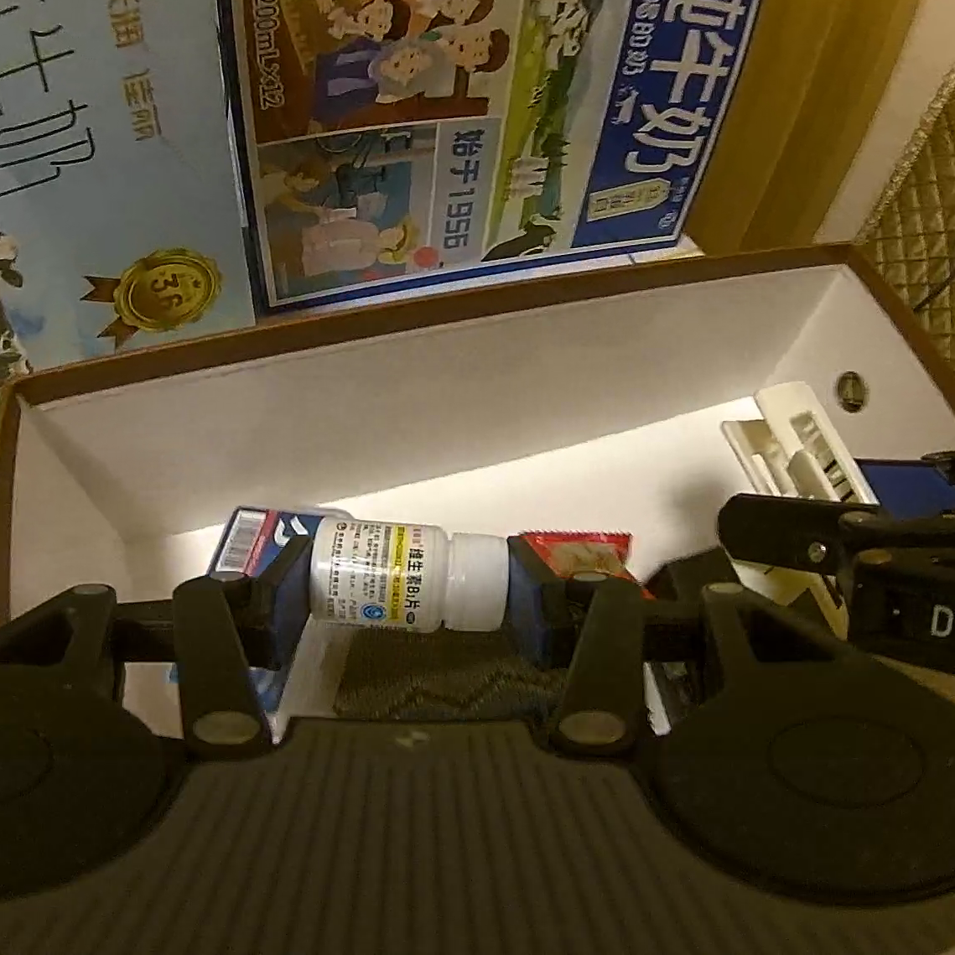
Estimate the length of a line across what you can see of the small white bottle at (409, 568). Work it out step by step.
Real span ≈ 2.4 cm
Edge pixels: (404, 628), (414, 524)
Apparent span = sqrt((414 - 404)^2 + (628 - 524)^2) = 104 px
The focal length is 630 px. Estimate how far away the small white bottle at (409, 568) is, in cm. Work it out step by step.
Depth = focal length * real span / apparent span = 630 * 2.4 / 104 = 14.5 cm
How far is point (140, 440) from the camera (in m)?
0.20
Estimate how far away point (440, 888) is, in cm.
4.0
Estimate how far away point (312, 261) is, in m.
0.32
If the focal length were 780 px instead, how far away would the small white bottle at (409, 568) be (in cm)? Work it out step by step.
Depth = focal length * real span / apparent span = 780 * 2.4 / 104 = 18.0 cm
